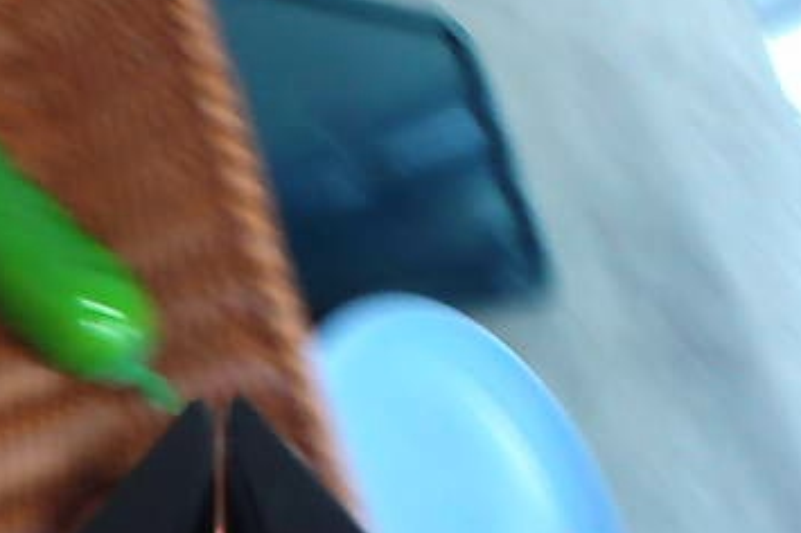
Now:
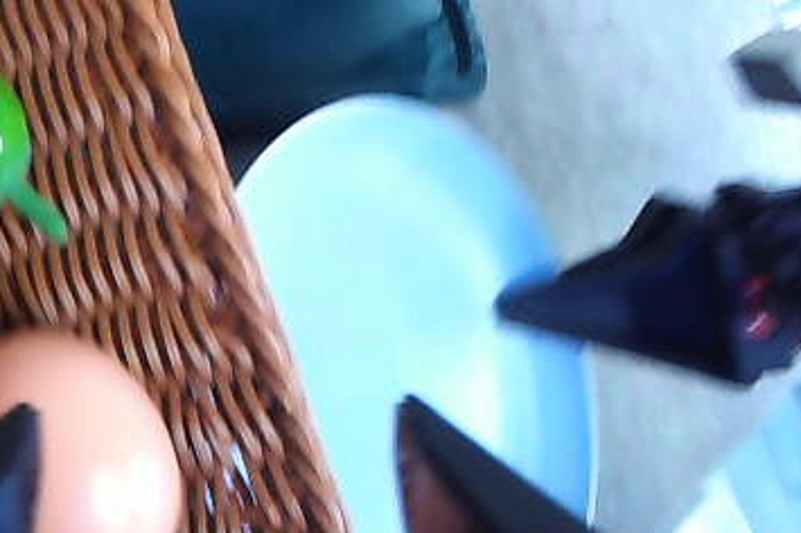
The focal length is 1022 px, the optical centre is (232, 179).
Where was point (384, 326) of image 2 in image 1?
[458, 516]
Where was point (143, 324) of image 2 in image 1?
hidden
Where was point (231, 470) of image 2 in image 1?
out of view
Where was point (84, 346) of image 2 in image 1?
hidden
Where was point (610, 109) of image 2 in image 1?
[681, 318]
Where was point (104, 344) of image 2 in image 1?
hidden
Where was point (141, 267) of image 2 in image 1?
hidden
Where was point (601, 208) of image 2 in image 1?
[674, 415]
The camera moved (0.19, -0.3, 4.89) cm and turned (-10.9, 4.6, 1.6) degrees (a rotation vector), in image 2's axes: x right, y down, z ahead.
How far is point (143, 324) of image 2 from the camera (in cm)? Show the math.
Match in image 1: hidden, so can't triangulate
Depth ≈ 24.8 cm
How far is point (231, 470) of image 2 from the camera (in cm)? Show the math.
Match in image 1: out of view, so can't triangulate
Depth ≈ 24.5 cm
